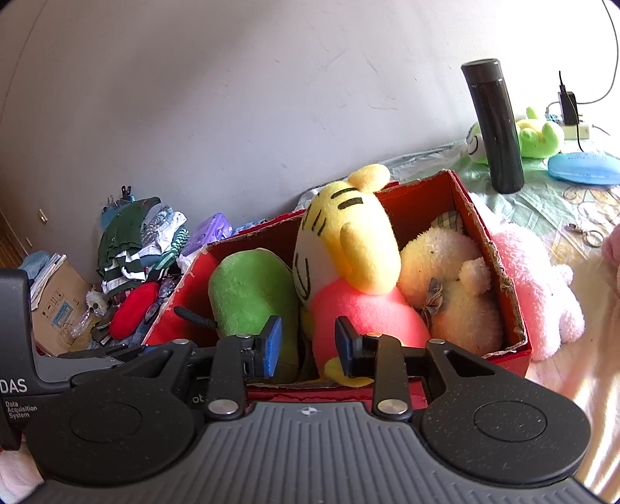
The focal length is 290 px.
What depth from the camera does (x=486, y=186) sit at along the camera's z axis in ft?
1.299

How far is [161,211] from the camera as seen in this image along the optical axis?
706 mm

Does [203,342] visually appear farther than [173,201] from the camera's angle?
No

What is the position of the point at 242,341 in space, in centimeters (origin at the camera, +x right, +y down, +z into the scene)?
(-2.3, 3.1, 9.5)

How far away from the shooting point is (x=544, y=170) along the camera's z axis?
0.350 meters

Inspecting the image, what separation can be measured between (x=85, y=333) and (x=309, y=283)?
37.58 inches

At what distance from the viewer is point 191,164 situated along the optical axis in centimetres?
74.6

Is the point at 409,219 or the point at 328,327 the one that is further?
the point at 409,219

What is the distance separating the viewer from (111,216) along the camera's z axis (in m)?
0.884

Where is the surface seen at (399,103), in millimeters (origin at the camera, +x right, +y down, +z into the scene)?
(193, -322, 547)

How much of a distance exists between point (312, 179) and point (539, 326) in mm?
612

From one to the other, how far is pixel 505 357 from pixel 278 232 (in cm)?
24.4

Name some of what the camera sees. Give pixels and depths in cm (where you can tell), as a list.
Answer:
- cream plush (450,279): 17.1 cm
- small green frog plush (539,136): 34.0 cm
- red cardboard box (500,271): 12.8 cm
- pink plush (543,295): 17.6 cm
- cardboard carton (58,306)
- black flask (494,124): 31.2 cm

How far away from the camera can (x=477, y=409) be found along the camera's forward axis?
5.0 cm

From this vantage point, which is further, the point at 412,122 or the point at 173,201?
the point at 173,201

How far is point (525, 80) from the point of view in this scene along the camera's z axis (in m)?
0.423

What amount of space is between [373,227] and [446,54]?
21.56 inches

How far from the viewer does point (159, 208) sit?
27.99 inches
